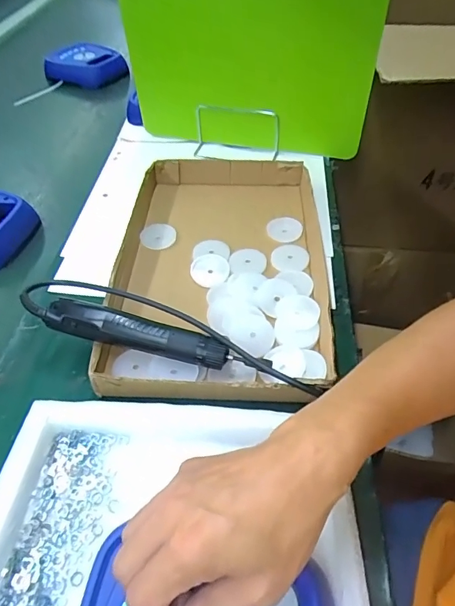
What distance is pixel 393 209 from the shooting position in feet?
3.419

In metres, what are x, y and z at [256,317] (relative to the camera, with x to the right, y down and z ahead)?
(0.034, 0.018, 0.519)

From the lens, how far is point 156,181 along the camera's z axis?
28.42 inches

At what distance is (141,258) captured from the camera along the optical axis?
2.015 ft

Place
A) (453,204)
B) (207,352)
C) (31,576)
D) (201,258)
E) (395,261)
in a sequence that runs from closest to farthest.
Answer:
(31,576) < (207,352) < (201,258) < (453,204) < (395,261)

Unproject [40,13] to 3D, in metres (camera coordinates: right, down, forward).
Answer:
(-0.602, -0.935, 1.422)

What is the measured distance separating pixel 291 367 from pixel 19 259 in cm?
43.0

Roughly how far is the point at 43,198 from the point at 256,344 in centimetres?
44.4

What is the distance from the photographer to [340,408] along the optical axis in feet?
1.040

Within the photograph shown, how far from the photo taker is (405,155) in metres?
0.919

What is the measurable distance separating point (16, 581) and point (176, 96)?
2.398 ft

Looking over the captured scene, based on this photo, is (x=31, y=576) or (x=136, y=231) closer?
(x=31, y=576)

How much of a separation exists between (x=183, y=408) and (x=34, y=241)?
0.414 m

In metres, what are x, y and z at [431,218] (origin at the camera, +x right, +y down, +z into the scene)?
(0.483, -0.202, 1.047)

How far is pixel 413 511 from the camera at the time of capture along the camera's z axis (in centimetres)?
53.9

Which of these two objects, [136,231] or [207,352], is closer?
[207,352]

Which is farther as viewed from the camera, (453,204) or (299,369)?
(453,204)

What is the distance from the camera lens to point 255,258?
60.5 cm

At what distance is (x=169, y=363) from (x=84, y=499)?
156mm

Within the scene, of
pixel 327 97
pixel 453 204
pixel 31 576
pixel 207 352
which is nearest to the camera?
pixel 31 576

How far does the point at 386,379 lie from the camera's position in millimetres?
332

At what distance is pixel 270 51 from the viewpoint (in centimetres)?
73.0

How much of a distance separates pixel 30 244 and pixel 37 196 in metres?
0.100
